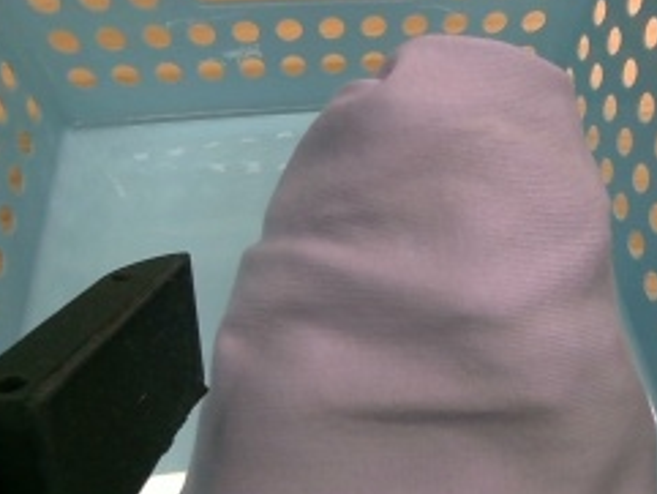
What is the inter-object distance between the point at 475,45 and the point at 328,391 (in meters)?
0.06

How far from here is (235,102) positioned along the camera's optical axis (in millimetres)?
233

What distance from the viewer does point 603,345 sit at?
0.304 feet

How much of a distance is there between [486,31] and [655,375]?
0.13 metres

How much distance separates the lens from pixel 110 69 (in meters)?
0.22

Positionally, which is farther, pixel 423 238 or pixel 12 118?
pixel 12 118

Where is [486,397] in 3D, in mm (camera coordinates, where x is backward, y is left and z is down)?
(-89, -25, 23)

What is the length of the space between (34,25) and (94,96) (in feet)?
0.10

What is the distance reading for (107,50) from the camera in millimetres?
212

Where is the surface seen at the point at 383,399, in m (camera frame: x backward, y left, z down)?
(-0.095, -0.009, 0.024)

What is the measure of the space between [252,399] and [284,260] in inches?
0.97

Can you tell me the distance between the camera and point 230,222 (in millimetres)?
213

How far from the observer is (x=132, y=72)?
0.720 feet

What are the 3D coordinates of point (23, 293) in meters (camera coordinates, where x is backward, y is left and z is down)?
(-0.195, 0.093, 0.014)

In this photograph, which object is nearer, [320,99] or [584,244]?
[584,244]

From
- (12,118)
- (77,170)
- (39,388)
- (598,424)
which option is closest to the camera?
(39,388)

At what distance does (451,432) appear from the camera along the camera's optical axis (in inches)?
3.62

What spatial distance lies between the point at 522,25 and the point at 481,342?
0.16 meters

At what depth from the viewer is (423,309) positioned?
0.09 metres

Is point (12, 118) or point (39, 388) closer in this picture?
point (39, 388)

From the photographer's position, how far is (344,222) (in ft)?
0.33

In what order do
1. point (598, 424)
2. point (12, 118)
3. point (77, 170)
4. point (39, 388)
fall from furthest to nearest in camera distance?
point (77, 170) > point (12, 118) > point (598, 424) > point (39, 388)

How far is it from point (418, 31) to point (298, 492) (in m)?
0.17
